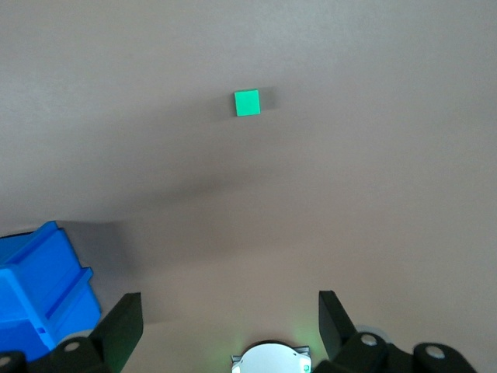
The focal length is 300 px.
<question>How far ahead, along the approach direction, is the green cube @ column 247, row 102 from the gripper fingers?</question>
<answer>roughly 0.309 meters</answer>
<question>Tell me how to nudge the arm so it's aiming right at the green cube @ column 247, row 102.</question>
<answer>right by 0.009 meters, then up by 0.153 meters</answer>
